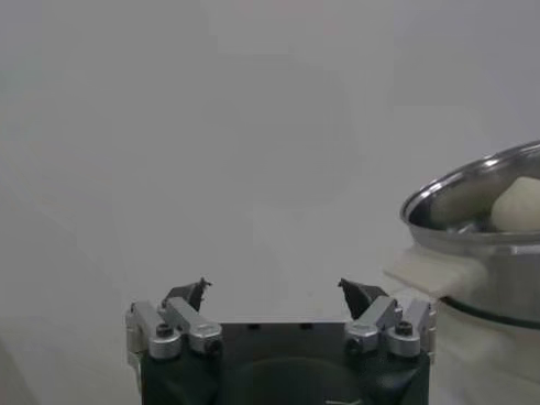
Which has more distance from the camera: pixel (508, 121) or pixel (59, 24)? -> pixel (508, 121)
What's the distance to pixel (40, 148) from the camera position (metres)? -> 0.566
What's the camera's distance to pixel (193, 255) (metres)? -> 0.632
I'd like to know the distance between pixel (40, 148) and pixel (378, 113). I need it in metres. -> 0.572
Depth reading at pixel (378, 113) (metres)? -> 0.643
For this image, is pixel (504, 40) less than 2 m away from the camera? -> Yes.
